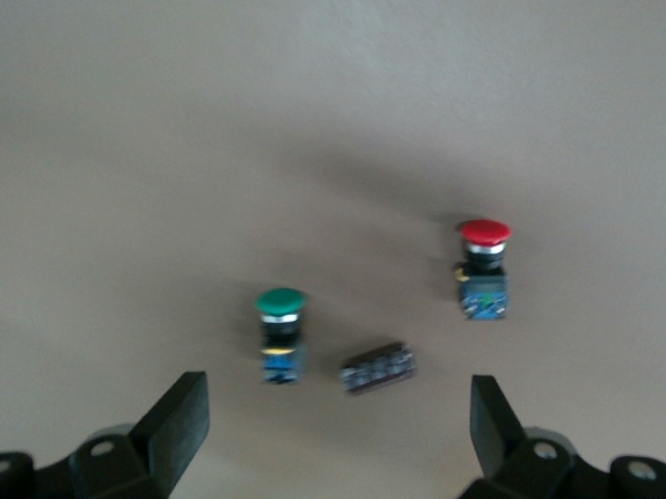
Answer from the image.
With the camera's leftward direction counted as positive, is the sideways correction the gripper needs to line up with the green-capped button at pixel [279, 301] positive or negative?
A: positive B: negative
=> A
If you stood facing the lens, would the red button at pixel [480, 232] be on your right compared to the green-capped button at pixel [279, 301]?
A: yes B: no
=> B
